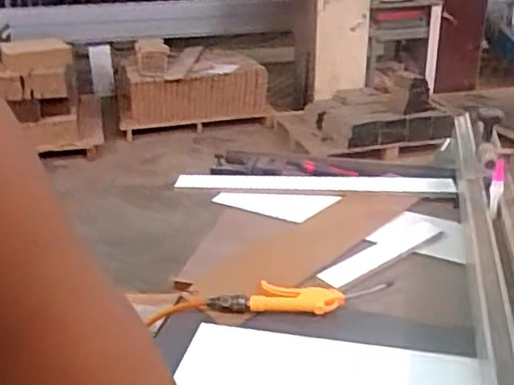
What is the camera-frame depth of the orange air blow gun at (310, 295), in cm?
89.9
